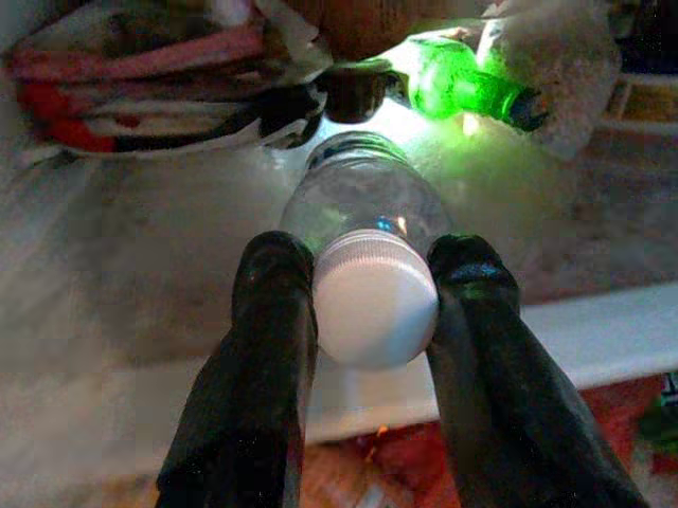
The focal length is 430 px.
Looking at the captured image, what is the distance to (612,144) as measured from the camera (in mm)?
328

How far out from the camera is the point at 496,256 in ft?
0.287

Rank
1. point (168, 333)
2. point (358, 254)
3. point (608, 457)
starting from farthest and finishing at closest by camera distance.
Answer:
point (168, 333) → point (358, 254) → point (608, 457)

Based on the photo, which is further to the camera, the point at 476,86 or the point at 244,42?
the point at 476,86

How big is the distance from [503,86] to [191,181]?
0.236 meters

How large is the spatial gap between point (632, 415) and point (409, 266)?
255 millimetres

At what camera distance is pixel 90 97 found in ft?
0.887

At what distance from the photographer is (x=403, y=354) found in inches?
3.33

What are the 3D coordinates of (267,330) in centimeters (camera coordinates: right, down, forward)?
(-1.2, 1.3, 6.8)

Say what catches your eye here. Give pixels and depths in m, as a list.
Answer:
- green bottle (463, 87): 0.351 m

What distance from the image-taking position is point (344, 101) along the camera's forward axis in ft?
1.151

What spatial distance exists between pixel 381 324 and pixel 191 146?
24.8 centimetres

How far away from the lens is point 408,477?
28.5 cm

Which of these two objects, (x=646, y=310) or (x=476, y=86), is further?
(x=476, y=86)

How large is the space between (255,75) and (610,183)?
0.244 meters

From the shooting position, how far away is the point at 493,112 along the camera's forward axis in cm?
32.7

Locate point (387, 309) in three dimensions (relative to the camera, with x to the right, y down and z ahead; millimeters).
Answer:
(9, 11, 83)

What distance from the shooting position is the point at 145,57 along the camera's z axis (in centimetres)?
26.2
